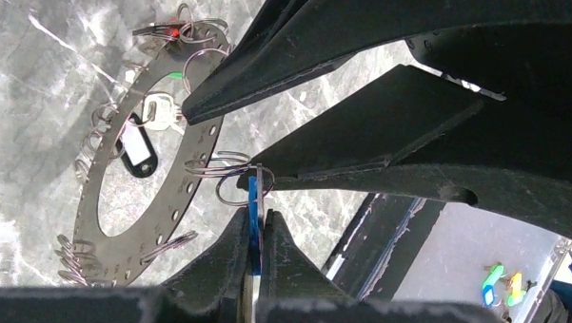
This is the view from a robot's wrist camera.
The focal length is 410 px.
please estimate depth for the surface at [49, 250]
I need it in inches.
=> 10.2 in
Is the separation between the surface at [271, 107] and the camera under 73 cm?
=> yes
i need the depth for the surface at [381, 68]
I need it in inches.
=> 15.5 in
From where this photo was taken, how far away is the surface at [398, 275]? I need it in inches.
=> 18.9 in
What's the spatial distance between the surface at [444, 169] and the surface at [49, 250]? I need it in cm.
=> 25.4 cm
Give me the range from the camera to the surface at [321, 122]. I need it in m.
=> 0.148 m
